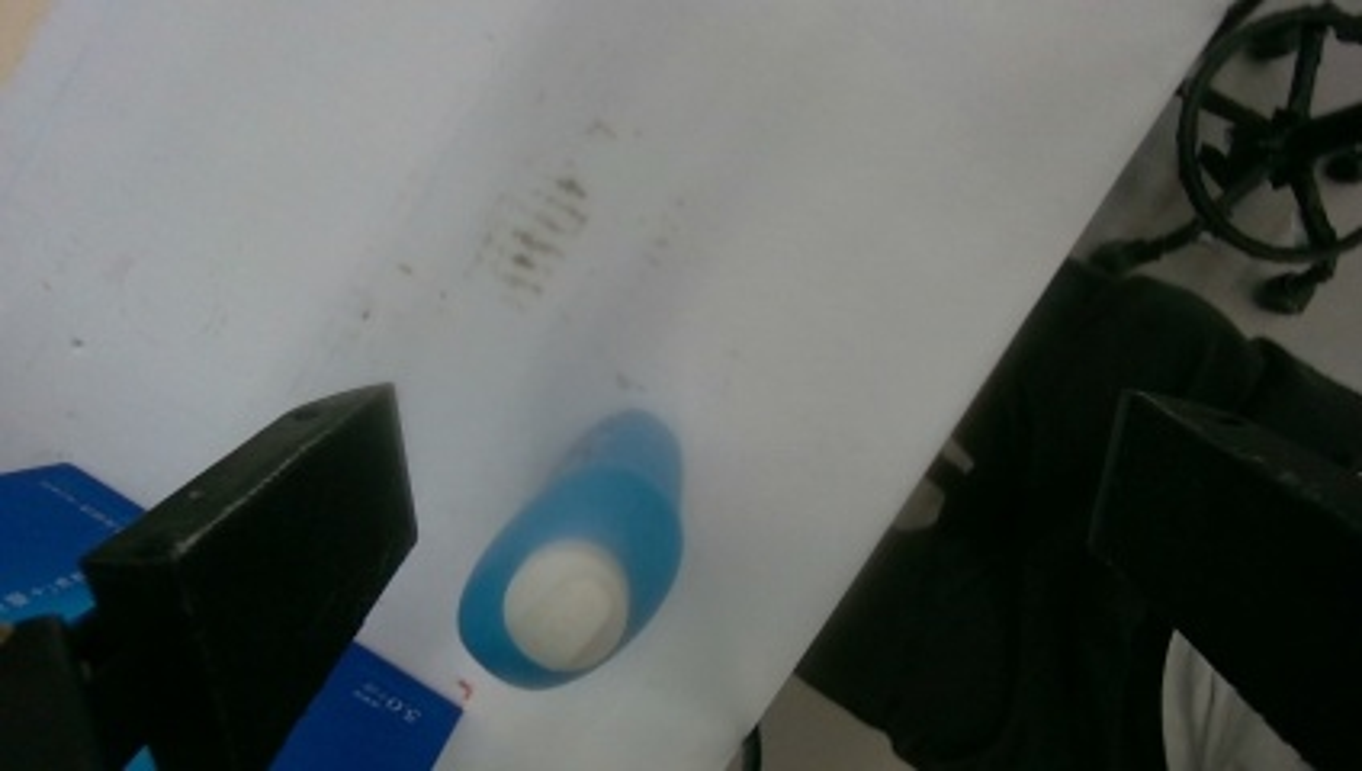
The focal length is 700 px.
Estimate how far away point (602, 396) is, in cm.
36.6
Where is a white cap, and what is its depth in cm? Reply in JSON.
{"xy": [563, 605], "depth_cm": 17.7}
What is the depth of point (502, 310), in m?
0.36
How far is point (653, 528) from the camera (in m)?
0.20
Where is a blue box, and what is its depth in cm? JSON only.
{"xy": [377, 724], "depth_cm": 32.7}
